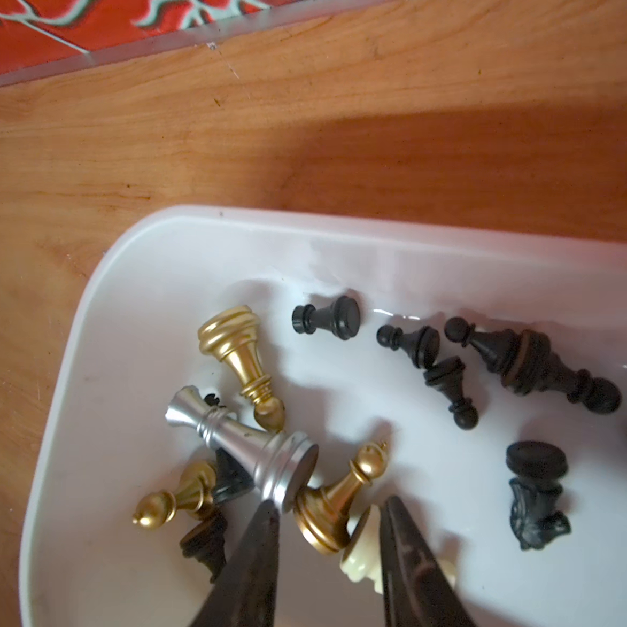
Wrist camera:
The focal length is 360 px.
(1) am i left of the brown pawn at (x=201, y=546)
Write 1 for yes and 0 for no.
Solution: 0
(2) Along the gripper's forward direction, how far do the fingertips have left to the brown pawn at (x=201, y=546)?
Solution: About 0.037 meters, forward only.
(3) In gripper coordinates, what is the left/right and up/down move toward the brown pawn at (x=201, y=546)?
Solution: You'd move 0.059 meters to the left and 0.071 meters down.
